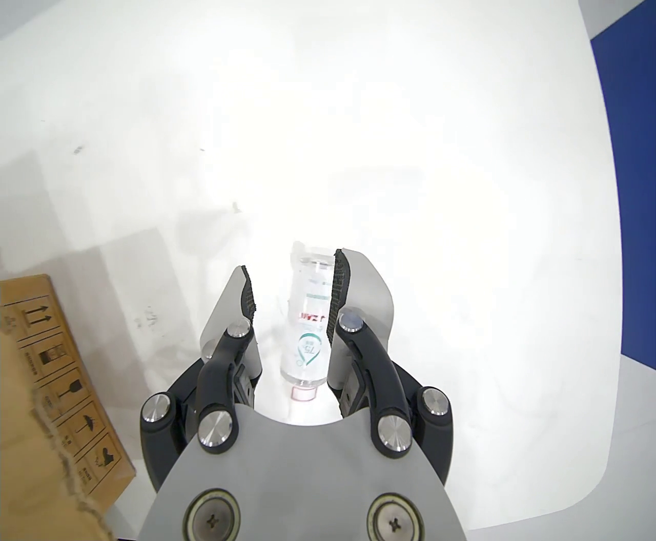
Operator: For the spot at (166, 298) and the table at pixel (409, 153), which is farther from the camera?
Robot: the spot at (166, 298)
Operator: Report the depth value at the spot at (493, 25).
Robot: 16.0 cm
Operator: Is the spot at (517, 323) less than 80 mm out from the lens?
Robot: no
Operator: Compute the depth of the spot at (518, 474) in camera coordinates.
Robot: 20.6 cm
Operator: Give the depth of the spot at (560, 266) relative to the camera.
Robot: 17.8 cm
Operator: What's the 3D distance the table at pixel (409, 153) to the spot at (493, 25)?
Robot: 11.5 cm
